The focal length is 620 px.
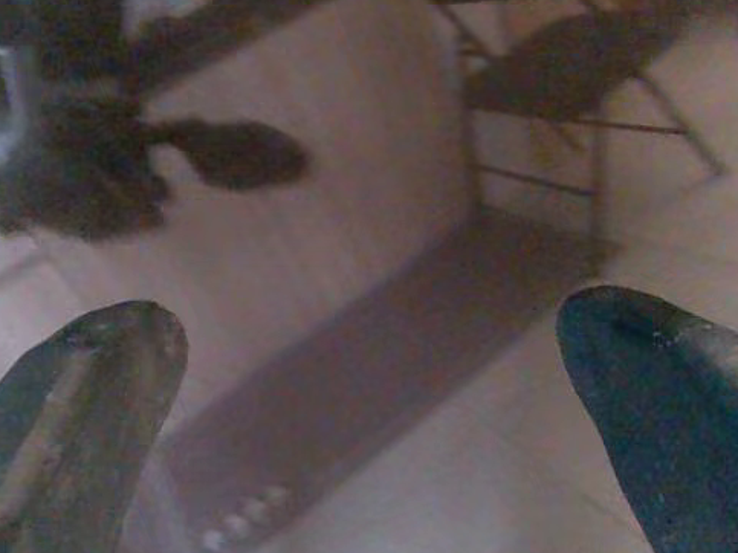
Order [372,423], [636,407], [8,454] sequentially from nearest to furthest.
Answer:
[8,454]
[636,407]
[372,423]

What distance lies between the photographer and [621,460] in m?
0.09

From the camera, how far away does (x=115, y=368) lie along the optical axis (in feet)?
0.24

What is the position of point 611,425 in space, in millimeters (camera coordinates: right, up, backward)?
(35, -21, -91)

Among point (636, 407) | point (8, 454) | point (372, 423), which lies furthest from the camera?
point (372, 423)

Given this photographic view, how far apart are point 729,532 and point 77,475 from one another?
0.07 m

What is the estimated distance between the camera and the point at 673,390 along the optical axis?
0.08 m

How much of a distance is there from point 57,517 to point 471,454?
2.974ft

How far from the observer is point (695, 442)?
72 mm

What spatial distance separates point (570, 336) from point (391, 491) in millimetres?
857

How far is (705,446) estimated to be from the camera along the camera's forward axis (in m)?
0.07

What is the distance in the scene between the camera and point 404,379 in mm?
891

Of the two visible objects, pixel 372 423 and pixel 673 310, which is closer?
pixel 673 310

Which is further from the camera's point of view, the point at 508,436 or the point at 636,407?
the point at 508,436

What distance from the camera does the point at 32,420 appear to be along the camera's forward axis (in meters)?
0.06

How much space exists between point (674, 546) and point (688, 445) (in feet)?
0.05

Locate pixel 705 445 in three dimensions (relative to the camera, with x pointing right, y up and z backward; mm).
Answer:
(37, -18, -70)

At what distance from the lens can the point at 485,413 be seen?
921 mm

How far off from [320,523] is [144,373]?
33.60 inches

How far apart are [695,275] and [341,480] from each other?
57.9cm

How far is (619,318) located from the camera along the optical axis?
87 millimetres

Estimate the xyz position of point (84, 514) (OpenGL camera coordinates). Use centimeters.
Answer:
(-3.1, -2.6, -6.6)

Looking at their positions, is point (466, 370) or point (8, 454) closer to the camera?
point (8, 454)
